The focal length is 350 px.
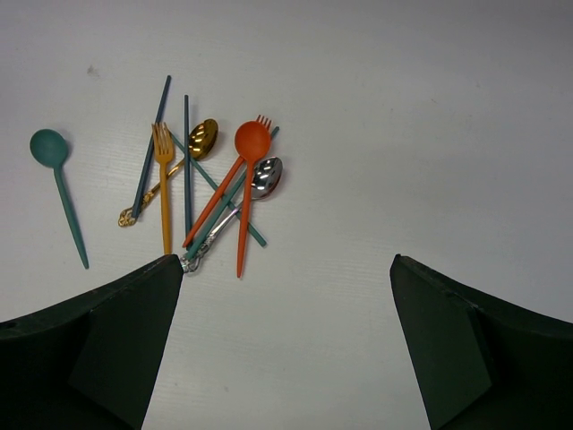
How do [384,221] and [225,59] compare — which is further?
[225,59]

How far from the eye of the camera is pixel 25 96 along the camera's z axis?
447 mm

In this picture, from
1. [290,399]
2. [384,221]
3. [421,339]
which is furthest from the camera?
[384,221]

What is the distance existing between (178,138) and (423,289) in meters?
0.379

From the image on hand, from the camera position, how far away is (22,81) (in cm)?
45.1

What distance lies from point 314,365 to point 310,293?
0.075 m

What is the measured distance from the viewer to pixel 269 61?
0.448 meters

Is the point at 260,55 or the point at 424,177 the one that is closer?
the point at 424,177

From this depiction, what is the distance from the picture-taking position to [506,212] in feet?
1.307

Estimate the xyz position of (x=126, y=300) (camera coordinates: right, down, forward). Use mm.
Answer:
(-45, 25, 101)

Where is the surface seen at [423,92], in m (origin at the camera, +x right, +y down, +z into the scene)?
(0.172, -0.149, 0.433)

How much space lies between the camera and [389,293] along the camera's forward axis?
38.3cm

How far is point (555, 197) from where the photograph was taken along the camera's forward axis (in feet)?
1.315

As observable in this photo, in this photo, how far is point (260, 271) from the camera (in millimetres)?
391

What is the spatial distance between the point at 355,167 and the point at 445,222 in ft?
0.391

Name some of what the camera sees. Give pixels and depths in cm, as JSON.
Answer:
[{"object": "orange fork", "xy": [165, 193], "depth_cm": 40.7}, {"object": "gold spoon", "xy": [203, 138], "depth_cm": 40.3}, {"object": "orange spoon", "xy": [252, 141], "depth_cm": 40.5}, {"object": "silver spoon", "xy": [266, 176], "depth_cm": 38.9}]

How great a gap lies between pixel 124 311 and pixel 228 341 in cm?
29.7

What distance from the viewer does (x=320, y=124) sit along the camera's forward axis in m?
0.427
